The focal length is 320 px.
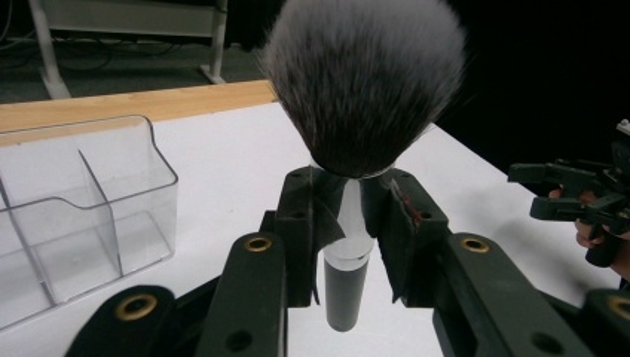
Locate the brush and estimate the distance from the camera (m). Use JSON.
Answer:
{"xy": [349, 216], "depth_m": 0.090}

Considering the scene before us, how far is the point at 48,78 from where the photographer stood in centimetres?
129.9

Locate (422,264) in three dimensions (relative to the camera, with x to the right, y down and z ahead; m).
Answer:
(0.026, 0.020, 0.075)

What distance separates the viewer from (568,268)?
41.8 centimetres

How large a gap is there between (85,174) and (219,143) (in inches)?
7.12

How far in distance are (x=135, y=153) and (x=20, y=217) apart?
9.2cm

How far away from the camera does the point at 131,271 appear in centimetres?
24.3

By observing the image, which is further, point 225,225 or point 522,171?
point 522,171

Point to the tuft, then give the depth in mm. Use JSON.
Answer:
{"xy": [364, 82], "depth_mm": 65}

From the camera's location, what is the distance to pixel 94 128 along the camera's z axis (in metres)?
0.213

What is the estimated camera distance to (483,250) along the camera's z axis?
6.7cm

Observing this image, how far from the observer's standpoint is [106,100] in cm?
41.5

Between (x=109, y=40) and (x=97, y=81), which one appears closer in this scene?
(x=97, y=81)

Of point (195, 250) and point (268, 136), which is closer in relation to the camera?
point (195, 250)

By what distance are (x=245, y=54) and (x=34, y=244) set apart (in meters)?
2.341

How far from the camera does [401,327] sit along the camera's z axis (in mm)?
282

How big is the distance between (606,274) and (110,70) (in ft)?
6.386

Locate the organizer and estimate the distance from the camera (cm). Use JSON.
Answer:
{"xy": [73, 216], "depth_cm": 17.5}

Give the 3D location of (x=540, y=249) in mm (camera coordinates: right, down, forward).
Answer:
(305, 96, 430)

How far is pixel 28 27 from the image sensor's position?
4.604 feet
